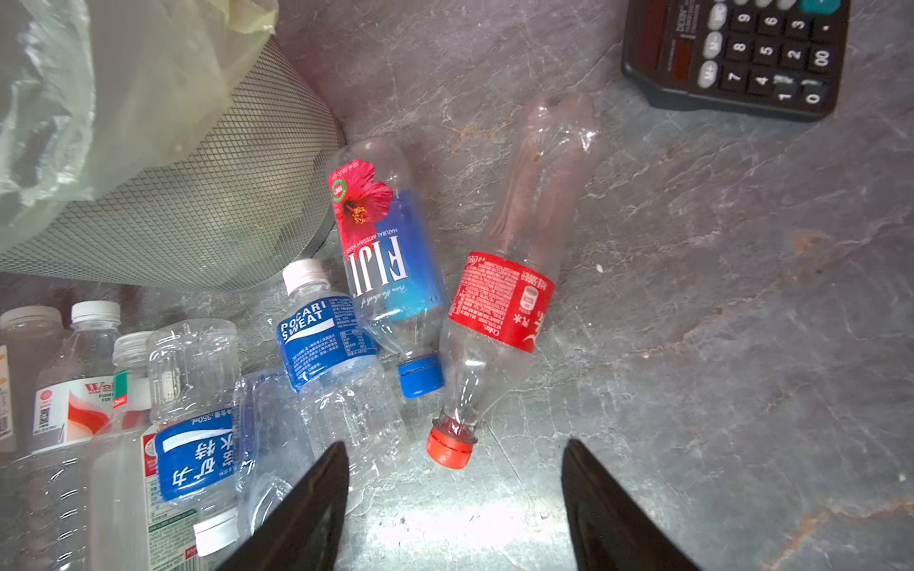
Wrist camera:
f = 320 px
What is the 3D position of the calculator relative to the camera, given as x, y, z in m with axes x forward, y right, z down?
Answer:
(0.223, 0.207, -0.146)
